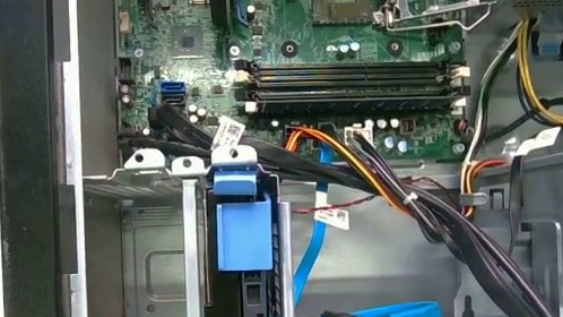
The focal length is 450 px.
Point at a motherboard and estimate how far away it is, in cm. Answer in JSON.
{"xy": [271, 35], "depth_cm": 31.4}
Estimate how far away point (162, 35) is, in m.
0.311
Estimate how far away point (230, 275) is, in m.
0.177
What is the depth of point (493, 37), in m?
0.326
